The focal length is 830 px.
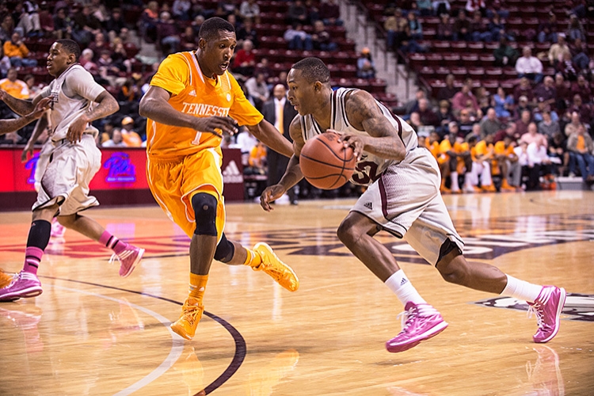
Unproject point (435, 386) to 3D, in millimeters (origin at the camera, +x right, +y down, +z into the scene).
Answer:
(542, 738, 3240)

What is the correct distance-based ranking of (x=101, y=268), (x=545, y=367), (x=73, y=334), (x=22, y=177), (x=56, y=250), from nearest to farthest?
(x=545, y=367)
(x=73, y=334)
(x=101, y=268)
(x=56, y=250)
(x=22, y=177)

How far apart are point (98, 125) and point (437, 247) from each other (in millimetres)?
12681

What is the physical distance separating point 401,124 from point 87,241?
19.4ft

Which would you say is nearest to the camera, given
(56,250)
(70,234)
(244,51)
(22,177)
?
(56,250)

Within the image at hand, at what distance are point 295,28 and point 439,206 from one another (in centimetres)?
1807

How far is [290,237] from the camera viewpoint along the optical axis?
9.12 meters

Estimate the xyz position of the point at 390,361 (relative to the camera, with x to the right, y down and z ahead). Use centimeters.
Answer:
(42, 73, 369)

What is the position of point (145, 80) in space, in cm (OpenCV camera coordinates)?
(-308, -239, 1678)

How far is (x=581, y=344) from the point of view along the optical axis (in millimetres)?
3955

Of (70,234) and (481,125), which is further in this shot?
(481,125)

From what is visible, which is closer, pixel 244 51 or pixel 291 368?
pixel 291 368

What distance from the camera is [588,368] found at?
347 cm

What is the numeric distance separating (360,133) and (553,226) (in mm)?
6905

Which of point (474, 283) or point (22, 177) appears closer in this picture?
point (474, 283)

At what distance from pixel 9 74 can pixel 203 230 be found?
36.7 ft

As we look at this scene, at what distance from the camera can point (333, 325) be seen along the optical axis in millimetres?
4484

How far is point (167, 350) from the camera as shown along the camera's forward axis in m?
3.92

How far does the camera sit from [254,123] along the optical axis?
4.94 metres

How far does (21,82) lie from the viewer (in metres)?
14.6

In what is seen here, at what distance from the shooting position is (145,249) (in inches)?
322

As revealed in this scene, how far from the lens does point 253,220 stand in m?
11.3

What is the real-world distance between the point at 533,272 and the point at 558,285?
59 cm
